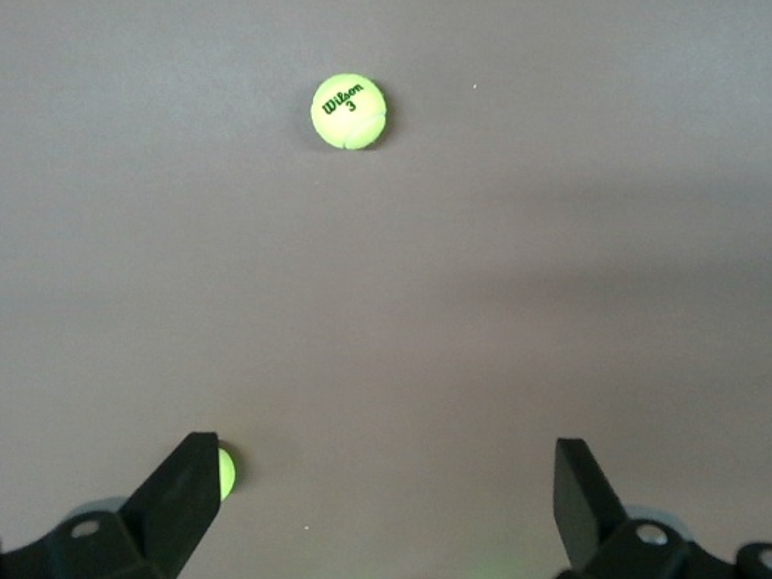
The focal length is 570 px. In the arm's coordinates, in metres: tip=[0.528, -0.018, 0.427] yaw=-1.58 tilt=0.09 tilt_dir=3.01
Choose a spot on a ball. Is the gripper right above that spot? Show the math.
Ball: at (349, 108)
Where the gripper would land: (418, 241)
Error right in the picture: about -0.056 m
Error up in the picture: about 0.130 m
Picture right, in the arm's axes = (cos(yaw), sin(yaw)) = (cos(-1.58), sin(-1.58)) = (-0.009, -1.000)
Picture up, in the arm's axes = (-sin(yaw), cos(yaw)) = (1.000, -0.009)
Move = error right * picture right + error up * picture up = -0.056 * (-0.009, -1.000) + 0.130 * (1.000, -0.009) = (0.131, 0.055) m
New position = tip + move = (0.528, -0.018) + (0.131, 0.055) = (0.659, 0.037) m
Length of the move = sqrt(0.131^2 + 0.055^2) = 0.142 m
Lined up (within 0.02 m)? 0.142 >= 0.02, so no
